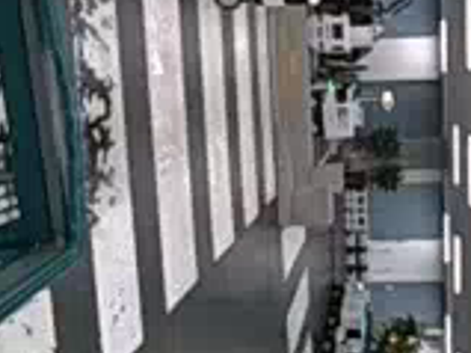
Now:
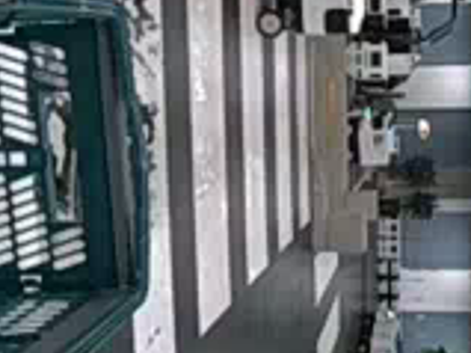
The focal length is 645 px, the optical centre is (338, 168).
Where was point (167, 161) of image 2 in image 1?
[126, 137]
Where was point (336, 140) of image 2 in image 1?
[299, 114]
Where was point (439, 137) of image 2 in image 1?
[404, 109]
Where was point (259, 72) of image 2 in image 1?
[218, 46]
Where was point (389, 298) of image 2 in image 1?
[358, 269]
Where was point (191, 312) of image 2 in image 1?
[157, 290]
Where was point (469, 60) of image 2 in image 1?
[432, 31]
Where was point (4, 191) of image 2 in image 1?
out of view
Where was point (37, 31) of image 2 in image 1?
out of view
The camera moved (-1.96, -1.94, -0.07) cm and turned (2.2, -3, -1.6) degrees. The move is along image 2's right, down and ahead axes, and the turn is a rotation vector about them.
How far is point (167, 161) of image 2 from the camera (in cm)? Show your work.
Match in image 1: (126, 137)
Lens distortion: small
Corrected for the turn = (126, 137) rotated by (-2.2, 3, 1.6) degrees = (164, 157)
Shift in y = 157 - 161 = -4 px, too small to triangulate
Estimated depth ≈ 283.4 cm
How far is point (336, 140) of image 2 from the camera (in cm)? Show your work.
Match in image 1: (299, 114)
Lens distortion: small
Corrected for the turn = (299, 114) rotated by (-2.2, 3, 1.6) degrees = (334, 138)
Shift in x = 334 - 336 = -2 px, too small to triangulate
Estimated depth ≈ 764.2 cm
